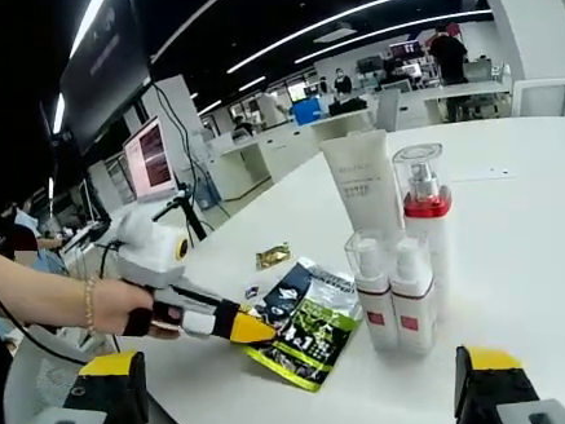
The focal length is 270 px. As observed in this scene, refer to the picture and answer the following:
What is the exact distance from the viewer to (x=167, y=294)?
0.840ft

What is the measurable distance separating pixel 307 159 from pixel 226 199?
157.9 centimetres

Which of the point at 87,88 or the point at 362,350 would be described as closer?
the point at 362,350

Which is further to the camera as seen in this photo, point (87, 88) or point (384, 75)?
point (384, 75)

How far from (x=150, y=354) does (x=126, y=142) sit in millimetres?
814

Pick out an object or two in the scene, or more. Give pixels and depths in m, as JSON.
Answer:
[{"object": "pouch", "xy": [313, 317], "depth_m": 0.282}, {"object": "pump bottle", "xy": [423, 199], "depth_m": 0.191}, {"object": "tube", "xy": [361, 188], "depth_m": 0.225}]

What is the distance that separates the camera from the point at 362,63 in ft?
15.44

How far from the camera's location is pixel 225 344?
1.053 ft

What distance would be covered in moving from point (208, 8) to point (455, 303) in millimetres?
3934

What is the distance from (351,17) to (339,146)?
5.72 meters

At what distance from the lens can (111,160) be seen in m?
4.46

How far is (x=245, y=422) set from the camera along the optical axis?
20.4cm

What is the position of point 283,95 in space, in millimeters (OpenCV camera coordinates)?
(1, -2611, 5703)

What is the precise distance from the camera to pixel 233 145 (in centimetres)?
381.8

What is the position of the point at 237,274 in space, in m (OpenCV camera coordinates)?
(-0.083, 0.113, 0.484)

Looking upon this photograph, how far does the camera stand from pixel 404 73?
4213 millimetres

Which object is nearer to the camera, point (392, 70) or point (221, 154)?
point (221, 154)

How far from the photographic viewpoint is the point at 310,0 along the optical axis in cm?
335.6
